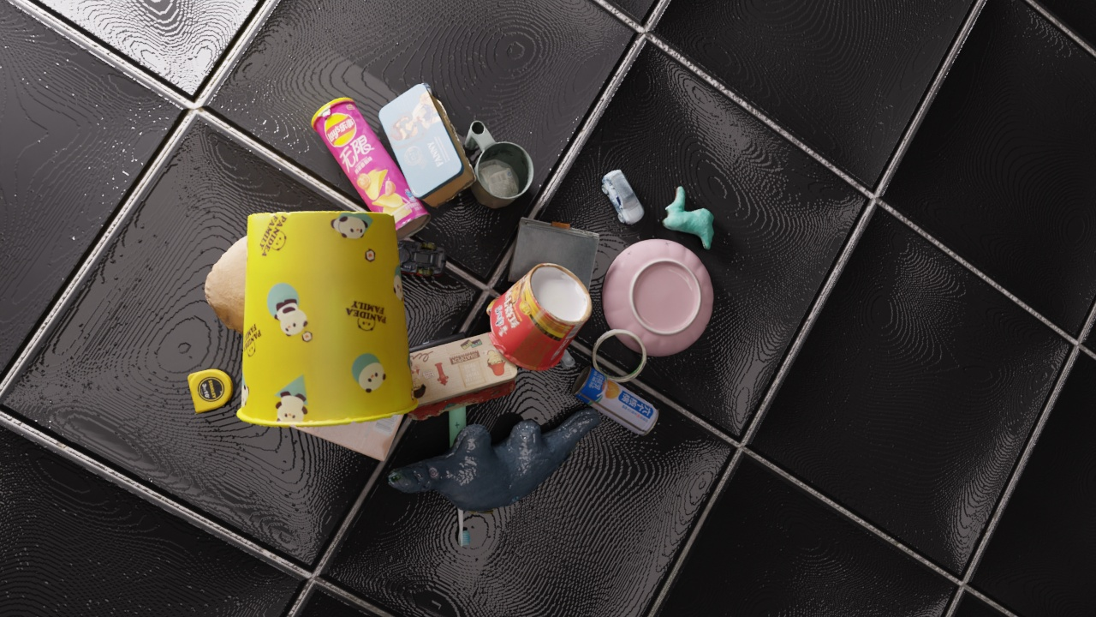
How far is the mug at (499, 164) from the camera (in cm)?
118.1
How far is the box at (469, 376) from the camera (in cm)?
117.1
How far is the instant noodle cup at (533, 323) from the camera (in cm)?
116.0
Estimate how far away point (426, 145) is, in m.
1.110
